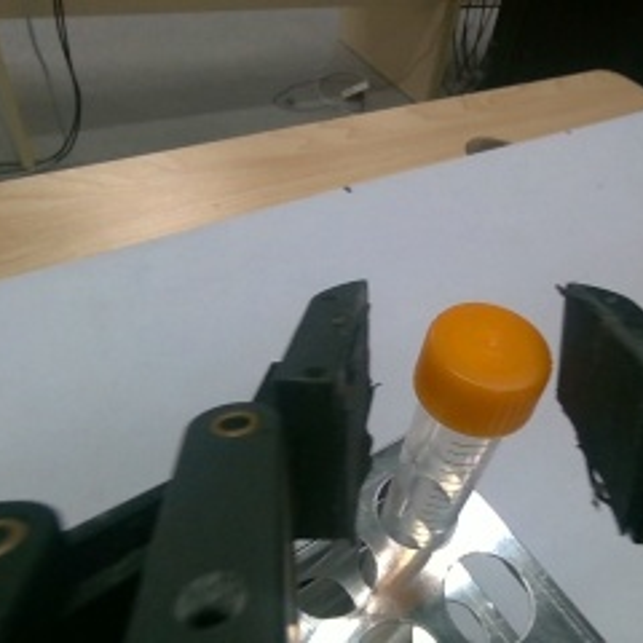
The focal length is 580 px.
What's the distance to the orange cap from the camera position (mm)? Return JSON. Answer: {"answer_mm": 88}
How wide does the orange cap measure (mm)? Return JSON. Answer: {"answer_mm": 19}
